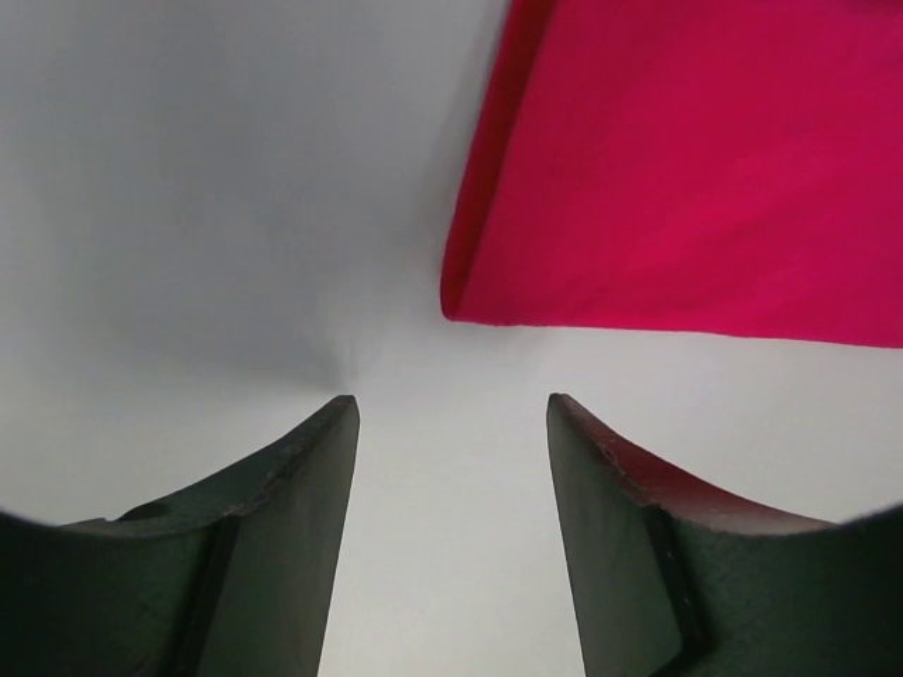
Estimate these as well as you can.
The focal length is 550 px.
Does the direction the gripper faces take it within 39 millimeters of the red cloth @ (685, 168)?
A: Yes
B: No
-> B: No
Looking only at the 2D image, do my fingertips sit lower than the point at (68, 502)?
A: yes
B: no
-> B: no
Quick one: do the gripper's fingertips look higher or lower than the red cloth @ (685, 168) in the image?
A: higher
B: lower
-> B: lower
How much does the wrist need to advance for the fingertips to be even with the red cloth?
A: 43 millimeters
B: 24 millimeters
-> A: 43 millimeters
